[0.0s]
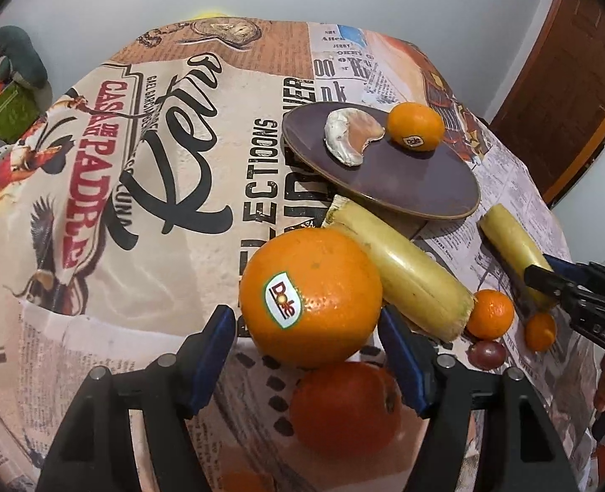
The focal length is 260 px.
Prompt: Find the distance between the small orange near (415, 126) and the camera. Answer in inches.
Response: 8.4 inches

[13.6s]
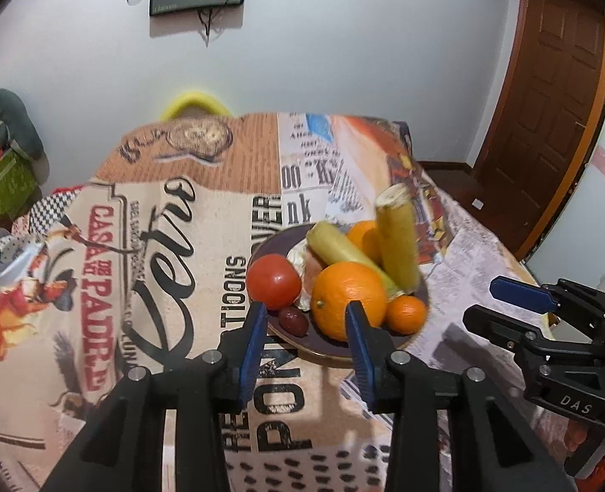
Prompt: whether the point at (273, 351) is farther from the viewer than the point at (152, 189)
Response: no

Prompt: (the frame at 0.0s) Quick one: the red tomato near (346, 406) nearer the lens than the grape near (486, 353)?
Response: yes

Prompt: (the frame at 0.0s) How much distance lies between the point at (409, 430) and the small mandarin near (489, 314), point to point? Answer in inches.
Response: 3.3 inches

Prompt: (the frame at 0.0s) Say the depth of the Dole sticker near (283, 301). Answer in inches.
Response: 3.7 inches

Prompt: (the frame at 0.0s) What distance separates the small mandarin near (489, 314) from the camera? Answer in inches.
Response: 4.9 inches

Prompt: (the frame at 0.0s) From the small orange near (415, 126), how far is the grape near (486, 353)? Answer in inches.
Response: 8.1 inches

